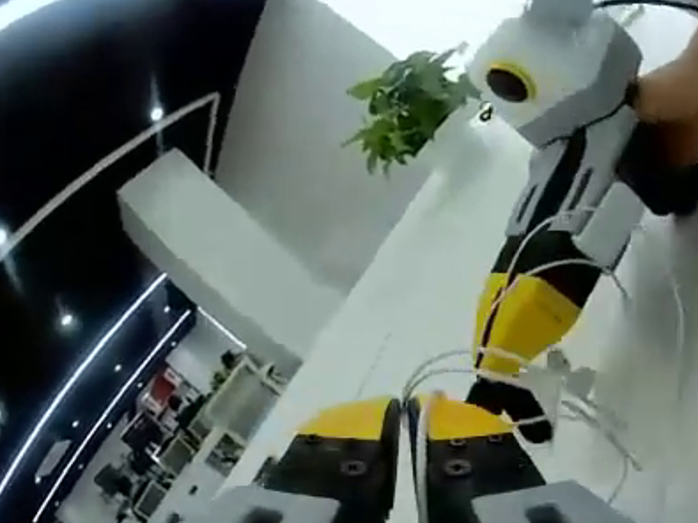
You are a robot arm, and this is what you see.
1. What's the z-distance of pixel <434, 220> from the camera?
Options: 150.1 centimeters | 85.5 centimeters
85.5 centimeters
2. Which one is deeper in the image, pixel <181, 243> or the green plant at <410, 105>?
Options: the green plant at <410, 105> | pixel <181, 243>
pixel <181, 243>
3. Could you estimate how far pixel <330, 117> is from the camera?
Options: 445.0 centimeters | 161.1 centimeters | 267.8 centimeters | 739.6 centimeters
267.8 centimeters
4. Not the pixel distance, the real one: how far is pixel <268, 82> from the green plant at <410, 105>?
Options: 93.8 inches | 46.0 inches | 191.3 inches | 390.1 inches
93.8 inches
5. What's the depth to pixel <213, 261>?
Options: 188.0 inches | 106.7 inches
106.7 inches
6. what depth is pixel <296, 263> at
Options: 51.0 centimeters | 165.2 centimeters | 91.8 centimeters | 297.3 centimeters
297.3 centimeters
